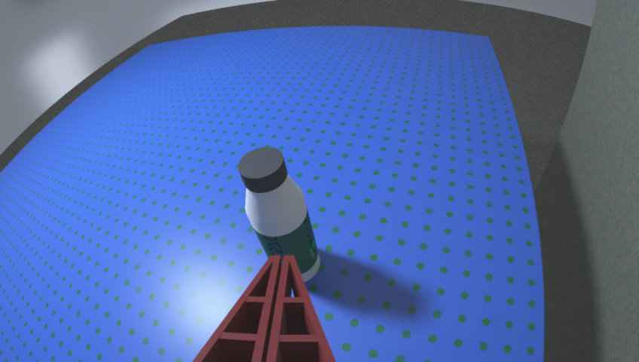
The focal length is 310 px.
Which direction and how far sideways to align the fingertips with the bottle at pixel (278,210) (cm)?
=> Left by 1.5 cm.
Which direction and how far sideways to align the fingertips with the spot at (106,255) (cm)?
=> Left by 24.6 cm.
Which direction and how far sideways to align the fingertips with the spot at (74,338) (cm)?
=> Left by 25.3 cm.
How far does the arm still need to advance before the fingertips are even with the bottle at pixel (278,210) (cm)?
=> 10.7 cm.
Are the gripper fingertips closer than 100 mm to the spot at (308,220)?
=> No.
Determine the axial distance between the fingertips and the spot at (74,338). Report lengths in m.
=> 0.083 m.
